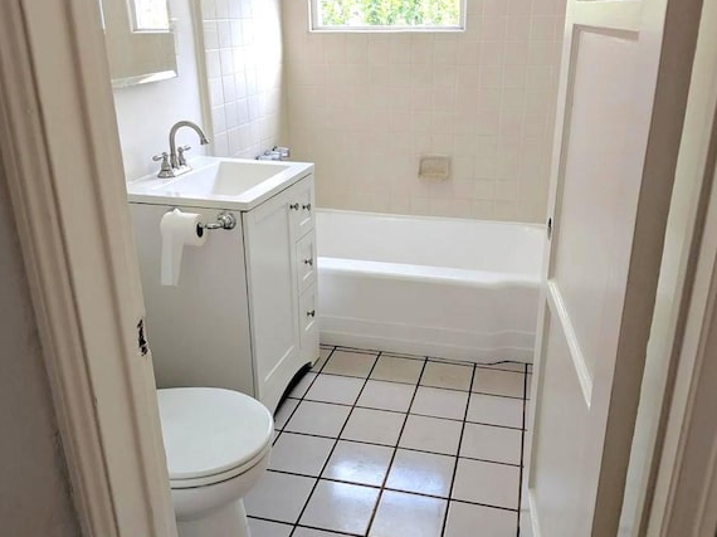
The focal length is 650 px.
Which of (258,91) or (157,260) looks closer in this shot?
(157,260)

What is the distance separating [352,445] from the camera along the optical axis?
91.4 inches

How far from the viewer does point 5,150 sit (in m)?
0.70

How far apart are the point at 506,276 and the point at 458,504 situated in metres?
1.11

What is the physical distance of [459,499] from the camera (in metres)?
2.06

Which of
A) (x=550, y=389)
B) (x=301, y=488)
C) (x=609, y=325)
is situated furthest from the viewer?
(x=301, y=488)

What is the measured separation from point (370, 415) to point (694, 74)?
1.96 meters

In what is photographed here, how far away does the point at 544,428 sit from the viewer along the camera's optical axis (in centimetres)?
159

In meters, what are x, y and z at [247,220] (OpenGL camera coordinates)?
(-0.35, 0.15, -2.08)

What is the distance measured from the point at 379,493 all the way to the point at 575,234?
119 cm

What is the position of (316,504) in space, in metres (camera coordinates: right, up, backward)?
(-0.13, -0.74, -2.04)

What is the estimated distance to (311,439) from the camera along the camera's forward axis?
7.76 feet

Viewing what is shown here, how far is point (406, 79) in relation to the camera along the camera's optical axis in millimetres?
3392

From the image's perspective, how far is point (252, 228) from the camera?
2.12m

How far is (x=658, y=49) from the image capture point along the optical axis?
2.39 feet

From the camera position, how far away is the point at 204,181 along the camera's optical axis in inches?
99.2

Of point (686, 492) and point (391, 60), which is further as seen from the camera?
point (391, 60)

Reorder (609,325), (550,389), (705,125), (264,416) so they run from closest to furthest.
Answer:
(705,125) < (609,325) < (550,389) < (264,416)

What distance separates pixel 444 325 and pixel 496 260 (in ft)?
2.65

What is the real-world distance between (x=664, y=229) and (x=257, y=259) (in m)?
1.57

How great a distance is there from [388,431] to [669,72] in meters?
1.88

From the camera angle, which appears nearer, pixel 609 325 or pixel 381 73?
pixel 609 325

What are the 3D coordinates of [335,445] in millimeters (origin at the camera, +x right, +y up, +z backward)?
(-82, -632, -2324)
